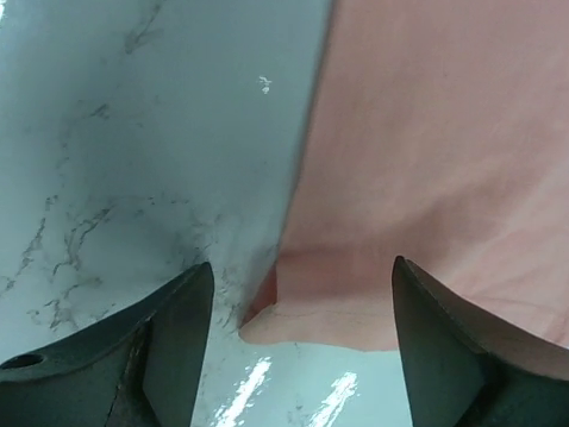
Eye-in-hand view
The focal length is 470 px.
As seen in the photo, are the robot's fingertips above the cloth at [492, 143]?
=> no
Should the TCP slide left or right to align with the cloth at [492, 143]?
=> right
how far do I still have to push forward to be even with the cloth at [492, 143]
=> approximately 49 millimeters
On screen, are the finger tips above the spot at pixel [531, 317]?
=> yes
